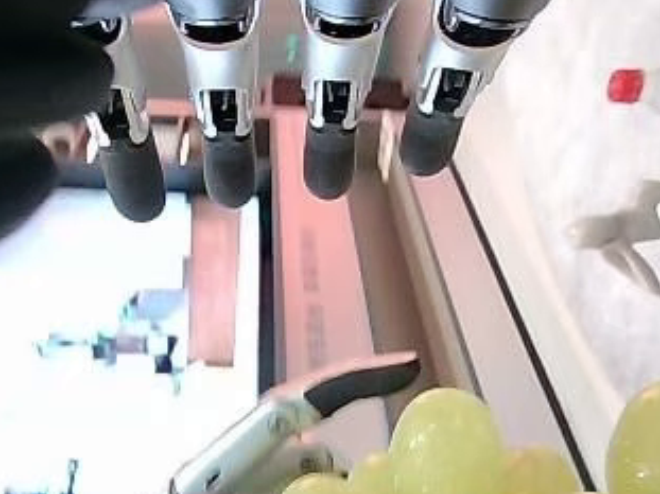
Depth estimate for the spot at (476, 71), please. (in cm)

I'd say 14.2 centimeters.

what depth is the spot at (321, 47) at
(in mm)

Estimated at 124 millimeters.

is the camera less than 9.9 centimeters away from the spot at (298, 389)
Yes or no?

no

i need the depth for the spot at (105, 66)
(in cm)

Estimated at 5.6 centimeters.

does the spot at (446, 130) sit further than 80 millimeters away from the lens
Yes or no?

yes

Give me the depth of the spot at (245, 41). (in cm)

Depth: 16.6 centimeters.

